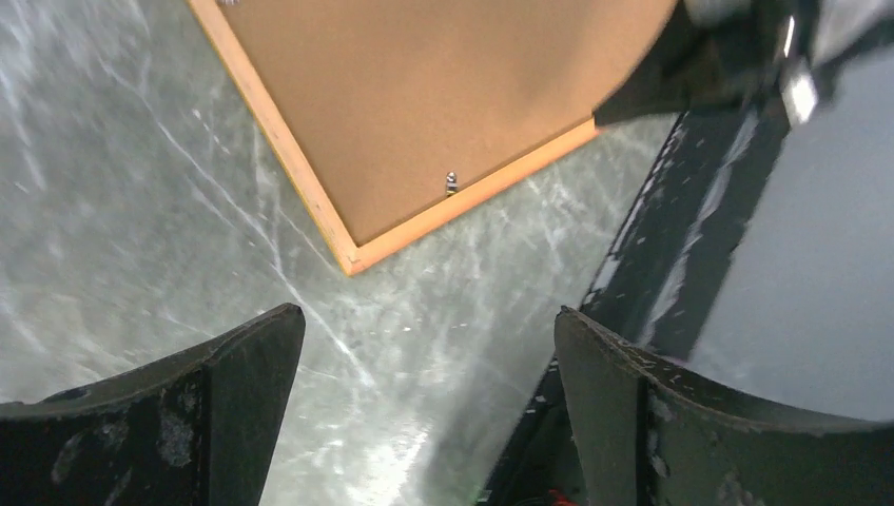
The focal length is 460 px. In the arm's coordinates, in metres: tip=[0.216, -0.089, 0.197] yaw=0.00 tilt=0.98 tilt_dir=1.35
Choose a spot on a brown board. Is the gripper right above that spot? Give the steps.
Brown board: pixel (405, 92)
Spot straight below the gripper: (355, 294)
Error right in the picture ~ 0.033 m
Error up in the picture ~ 0.152 m
Picture right, in the arm's axes = (cos(yaw), sin(yaw)) = (cos(0.00), sin(0.00)) = (1.000, 0.000)
Picture up, in the arm's axes = (-sin(yaw), cos(yaw)) = (0.000, 1.000)
Move = error right * picture right + error up * picture up = 0.033 * (1.000, 0.000) + 0.152 * (0.000, 1.000) = (0.033, 0.152) m
New position = tip + move = (0.216, -0.089) + (0.033, 0.152) = (0.249, 0.063) m
Distance to move = sqrt(0.033**2 + 0.152**2) = 0.156 m
Lined up (within 0.02 m)? 0.156 >= 0.02, so no
